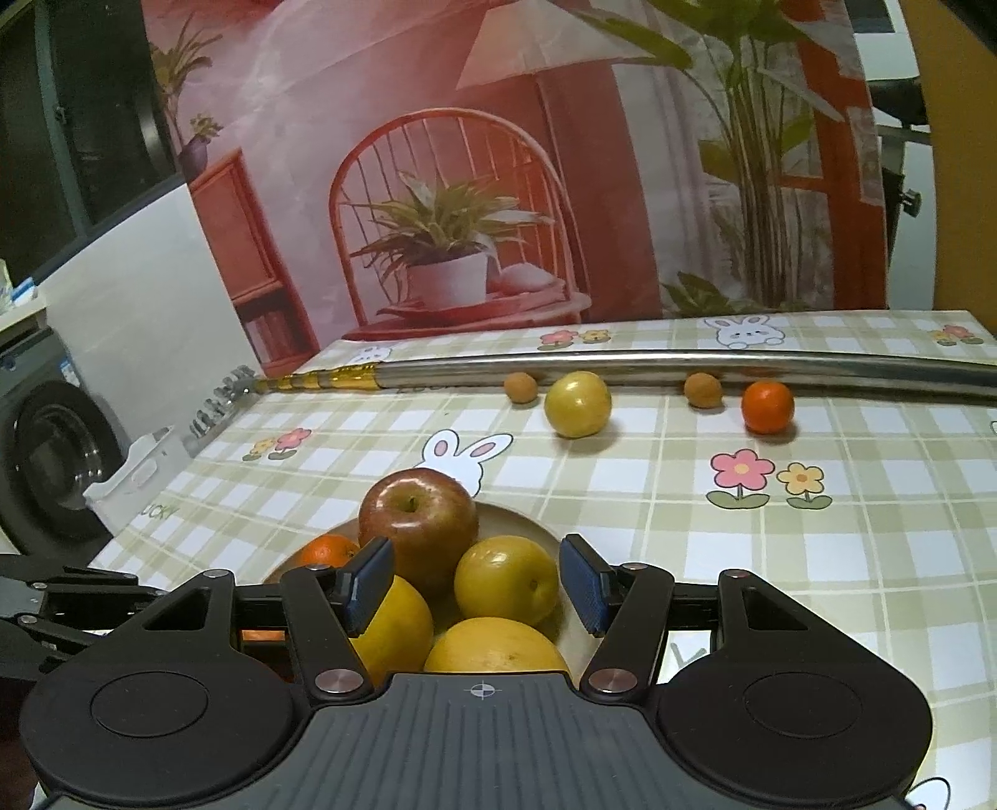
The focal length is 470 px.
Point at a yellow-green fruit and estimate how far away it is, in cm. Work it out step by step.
Position in the image: (576, 403)
Endpoints: (544, 412), (610, 396)
Apparent size = sqrt((610 - 544)^2 + (412 - 396)^2) = 68 px
Physical size ≈ 5.2 cm
Distance = focal length * physical size / apparent size = 470 * 5.2 / 68 = 35.9 cm
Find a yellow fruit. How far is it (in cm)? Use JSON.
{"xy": [506, 577], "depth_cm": 20.7}
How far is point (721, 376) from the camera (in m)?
0.35
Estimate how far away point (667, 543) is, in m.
0.25
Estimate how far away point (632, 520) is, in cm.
27.6
